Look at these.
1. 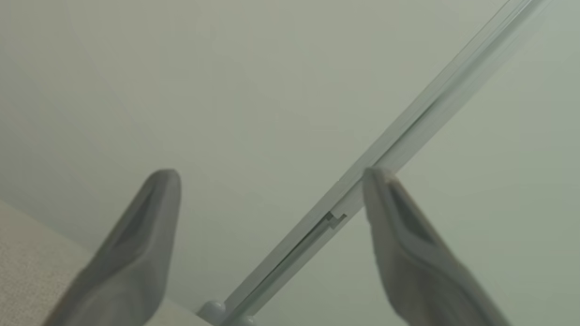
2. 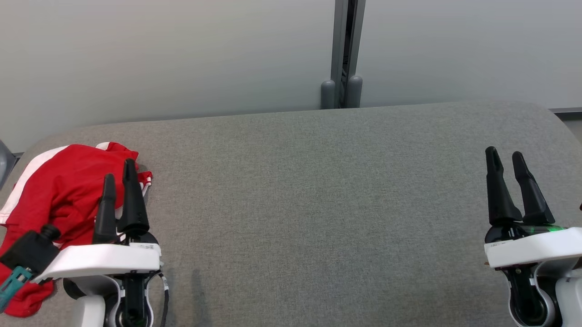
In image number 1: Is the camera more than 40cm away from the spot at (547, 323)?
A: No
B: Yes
B
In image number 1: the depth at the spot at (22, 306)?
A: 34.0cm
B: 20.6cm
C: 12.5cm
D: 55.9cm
A
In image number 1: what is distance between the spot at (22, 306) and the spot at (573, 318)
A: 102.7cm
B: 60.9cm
A
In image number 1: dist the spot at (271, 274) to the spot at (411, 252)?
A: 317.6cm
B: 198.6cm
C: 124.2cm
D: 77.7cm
D
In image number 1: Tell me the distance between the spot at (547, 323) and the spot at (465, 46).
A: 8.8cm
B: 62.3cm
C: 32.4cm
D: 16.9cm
B
